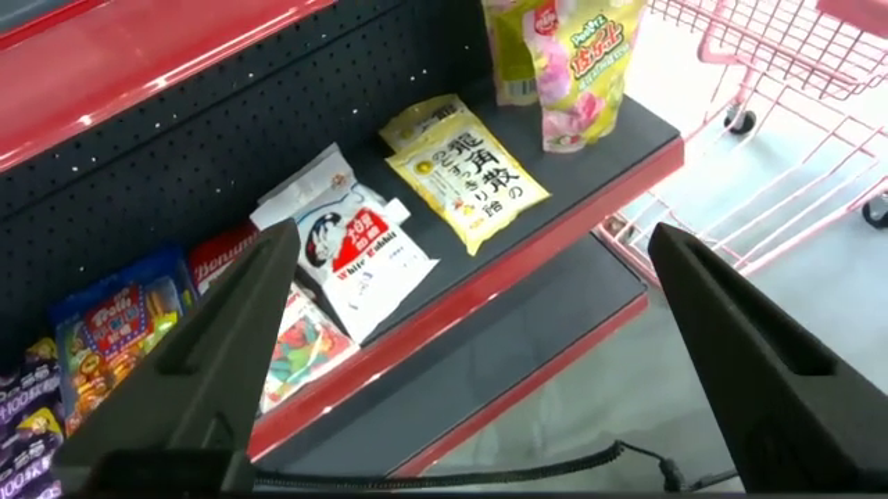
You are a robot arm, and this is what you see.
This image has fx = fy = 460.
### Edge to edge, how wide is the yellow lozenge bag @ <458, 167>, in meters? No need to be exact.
Around 0.13 m

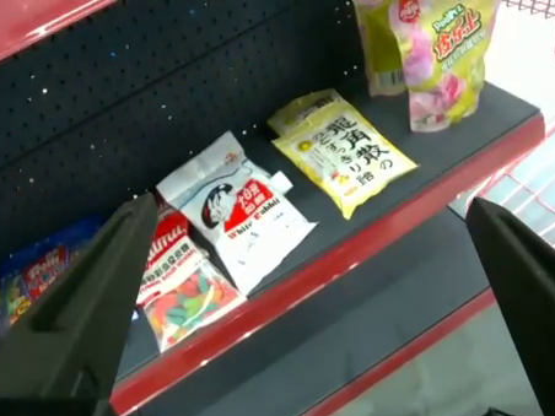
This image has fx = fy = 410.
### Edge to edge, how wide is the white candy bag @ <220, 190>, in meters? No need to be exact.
Around 0.13 m

